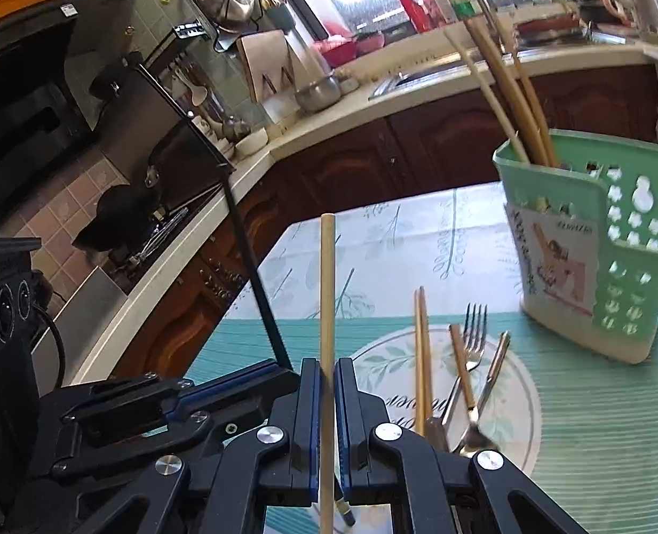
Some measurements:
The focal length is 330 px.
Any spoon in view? yes
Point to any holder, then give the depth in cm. (592, 249), 15.9 centimeters
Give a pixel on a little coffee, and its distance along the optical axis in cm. no little coffee visible
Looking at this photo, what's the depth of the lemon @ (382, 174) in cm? not in frame
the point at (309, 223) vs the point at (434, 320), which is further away the point at (309, 223)
